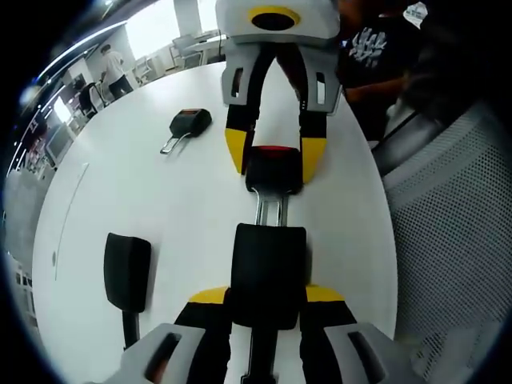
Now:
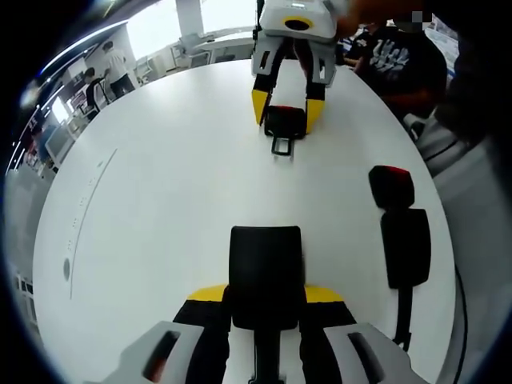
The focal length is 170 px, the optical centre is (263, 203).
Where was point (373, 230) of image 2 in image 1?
hidden
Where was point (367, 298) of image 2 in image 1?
hidden
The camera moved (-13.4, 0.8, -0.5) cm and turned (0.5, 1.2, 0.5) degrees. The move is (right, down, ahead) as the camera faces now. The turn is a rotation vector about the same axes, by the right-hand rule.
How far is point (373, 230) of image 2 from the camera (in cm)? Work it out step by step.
Same point in image 1: hidden, so can't triangulate
Depth by eye ≈ 14.5 cm
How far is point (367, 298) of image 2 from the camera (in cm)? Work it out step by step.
Same point in image 1: hidden, so can't triangulate
Depth by eye ≈ 11.6 cm
